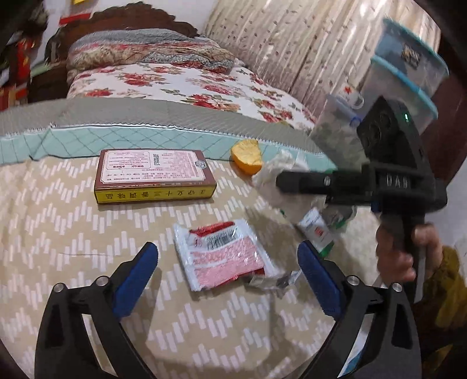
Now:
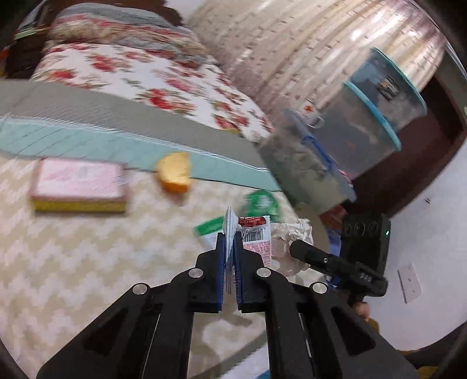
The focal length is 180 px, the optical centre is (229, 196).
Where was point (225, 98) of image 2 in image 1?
[264, 95]
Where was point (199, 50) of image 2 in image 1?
[225, 55]
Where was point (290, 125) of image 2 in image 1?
[334, 110]
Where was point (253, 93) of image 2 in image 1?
[287, 88]
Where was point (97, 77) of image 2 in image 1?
[135, 91]
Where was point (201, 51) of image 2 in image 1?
[227, 56]
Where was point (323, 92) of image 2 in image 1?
[352, 73]
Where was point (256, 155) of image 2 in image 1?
[312, 142]
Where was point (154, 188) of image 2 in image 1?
[231, 175]
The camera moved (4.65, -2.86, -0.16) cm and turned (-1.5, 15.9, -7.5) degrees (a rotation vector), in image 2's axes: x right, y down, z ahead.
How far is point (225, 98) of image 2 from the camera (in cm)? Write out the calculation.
Match in image 1: (264, 95)
Lens distortion: too large to triangulate
Depth: about 106.8 cm
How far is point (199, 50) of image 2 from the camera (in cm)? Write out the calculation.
Match in image 1: (225, 55)
Lens distortion: too large to triangulate
Depth: about 107.2 cm
